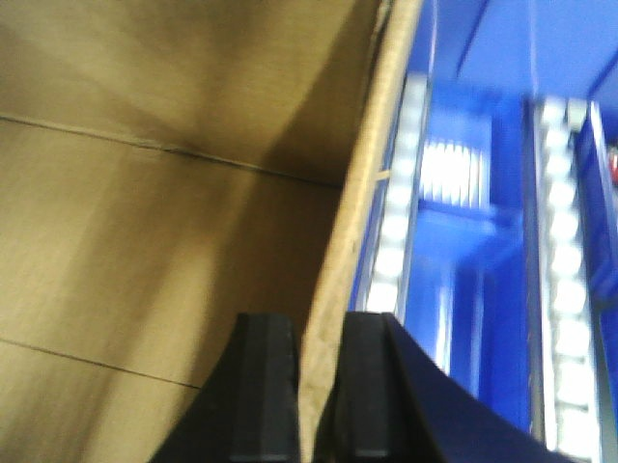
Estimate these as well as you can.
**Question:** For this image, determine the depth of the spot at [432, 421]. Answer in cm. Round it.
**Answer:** 7

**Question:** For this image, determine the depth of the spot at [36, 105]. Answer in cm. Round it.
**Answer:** 34

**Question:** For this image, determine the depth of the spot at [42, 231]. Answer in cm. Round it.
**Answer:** 32

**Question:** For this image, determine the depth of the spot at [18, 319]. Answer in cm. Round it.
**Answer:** 29

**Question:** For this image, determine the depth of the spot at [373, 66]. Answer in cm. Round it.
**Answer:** 22

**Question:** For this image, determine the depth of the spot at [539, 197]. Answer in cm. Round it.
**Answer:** 48

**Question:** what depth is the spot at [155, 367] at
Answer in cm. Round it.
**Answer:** 28

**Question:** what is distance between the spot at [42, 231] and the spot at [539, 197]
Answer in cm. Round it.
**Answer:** 44

